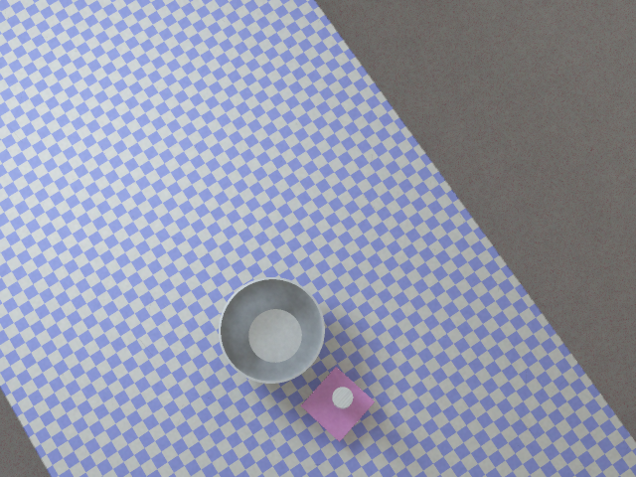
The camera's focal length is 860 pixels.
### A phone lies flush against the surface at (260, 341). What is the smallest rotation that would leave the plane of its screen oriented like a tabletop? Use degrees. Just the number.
0

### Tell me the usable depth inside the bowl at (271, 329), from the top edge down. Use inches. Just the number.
2.7

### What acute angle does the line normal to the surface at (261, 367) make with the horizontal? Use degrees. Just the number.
34

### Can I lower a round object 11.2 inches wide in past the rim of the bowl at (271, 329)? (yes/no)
no

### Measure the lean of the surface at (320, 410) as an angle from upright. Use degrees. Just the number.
90

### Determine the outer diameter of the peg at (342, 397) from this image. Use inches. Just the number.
1.0

